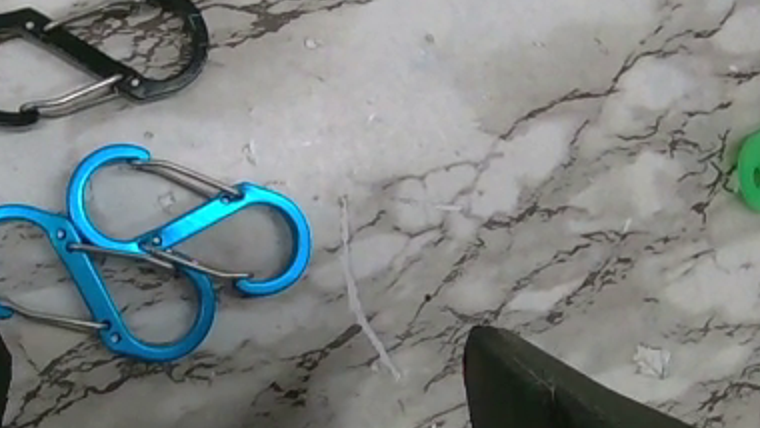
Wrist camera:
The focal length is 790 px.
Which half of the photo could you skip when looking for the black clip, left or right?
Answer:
right
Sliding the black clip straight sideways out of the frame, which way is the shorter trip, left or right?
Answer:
left
